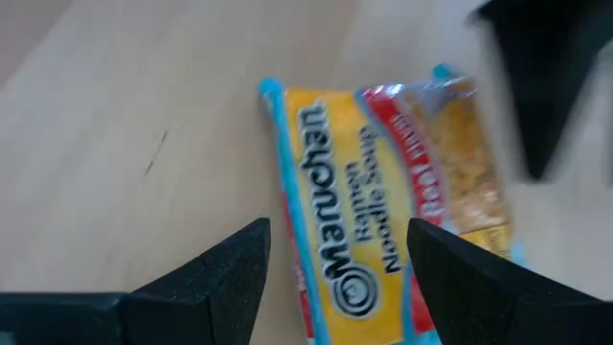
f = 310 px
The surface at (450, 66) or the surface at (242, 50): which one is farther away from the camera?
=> the surface at (450, 66)
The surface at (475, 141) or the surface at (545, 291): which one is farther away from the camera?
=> the surface at (475, 141)
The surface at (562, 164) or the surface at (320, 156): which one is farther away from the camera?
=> the surface at (562, 164)
